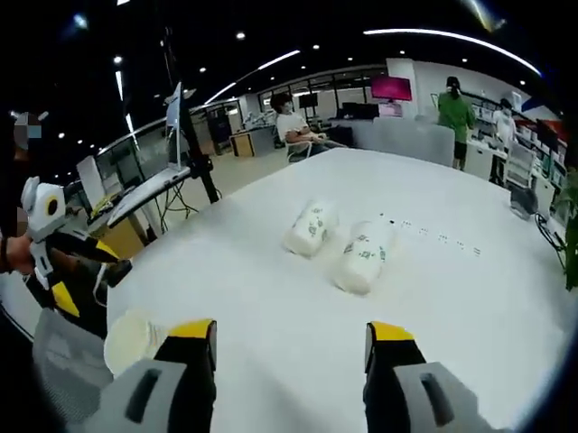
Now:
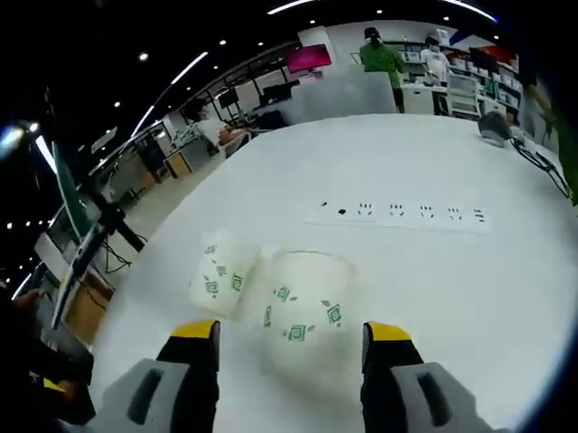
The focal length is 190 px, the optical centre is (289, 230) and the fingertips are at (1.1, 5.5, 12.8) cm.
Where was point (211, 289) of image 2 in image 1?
[312, 231]
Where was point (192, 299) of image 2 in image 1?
[297, 233]
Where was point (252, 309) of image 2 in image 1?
[325, 256]
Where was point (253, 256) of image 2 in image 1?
[335, 226]
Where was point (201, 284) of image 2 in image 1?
[306, 226]
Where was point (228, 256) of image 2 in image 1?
[326, 218]
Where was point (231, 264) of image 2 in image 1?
[325, 223]
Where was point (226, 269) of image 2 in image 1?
[322, 224]
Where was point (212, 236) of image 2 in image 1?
[317, 203]
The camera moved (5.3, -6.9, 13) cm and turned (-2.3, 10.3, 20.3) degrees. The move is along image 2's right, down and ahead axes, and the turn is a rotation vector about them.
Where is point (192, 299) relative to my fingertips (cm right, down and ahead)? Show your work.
Match in image 1: (297, 233)
Lens distortion: too large to triangulate
Estimated depth ~ 16.3 cm
Right of the camera ~ -9.6 cm
Down from the camera ~ 6.9 cm
From the fingertips = (right, down, depth) - fingertips = (-9.6, 6.9, 16.3) - (1.1, 5.5, 12.8) = (-10.7, 1.4, 3.5) cm
Between the fingers? no
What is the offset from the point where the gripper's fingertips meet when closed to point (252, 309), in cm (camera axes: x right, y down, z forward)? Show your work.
Match in image 1: (325, 256)
Lens distortion: too large to triangulate
Estimated depth ~ 19.1 cm
Right of the camera ~ -4.0 cm
Down from the camera ~ 8.6 cm
From the fingertips = (right, down, depth) - fingertips = (-4.0, 8.6, 19.1) - (1.1, 5.5, 12.8) = (-5.1, 3.1, 6.3) cm
Between the fingers? no
